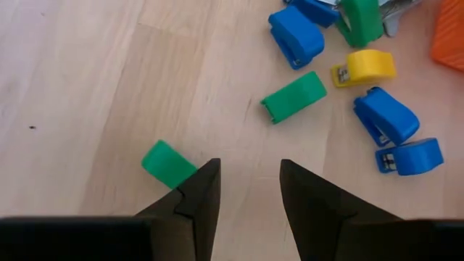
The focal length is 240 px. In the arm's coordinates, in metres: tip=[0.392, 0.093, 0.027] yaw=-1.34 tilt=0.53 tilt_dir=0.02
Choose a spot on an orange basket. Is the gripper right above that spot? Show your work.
Orange basket: pixel (446, 54)
Going straight down, the gripper lands at: (240, 169)
Error right in the image ≈ 0.147 m
Error up in the image ≈ 0.082 m
Image right, in the arm's axes = (cos(yaw), sin(yaw)) = (cos(-1.34), sin(-1.34)) = (0.229, -0.973)
Image up, in the arm's axes = (-sin(yaw), cos(yaw)) = (0.973, 0.229)
Move = error right × image right + error up × image up = 0.147 × (0.229, -0.973) + 0.082 × (0.973, 0.229) = (0.113, -0.124) m
Target = tip + move = (0.392, 0.093) + (0.113, -0.124) = (0.505, -0.031) m
Length of the move = √(0.113² + (-0.124)²) = 0.168 m
Lined up (within 0.02 m)? 0.168 ≥ 0.02, so no
